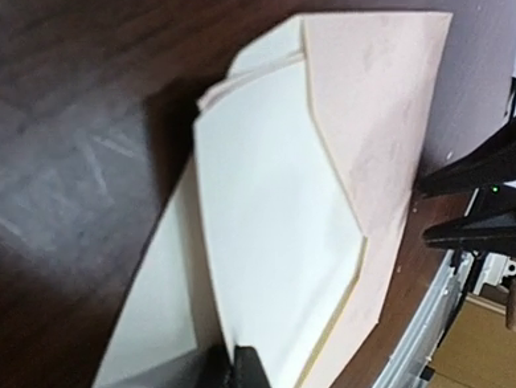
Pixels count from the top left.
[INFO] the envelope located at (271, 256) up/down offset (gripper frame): 2.2 cm up
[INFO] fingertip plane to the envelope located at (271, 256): 1.4 cm
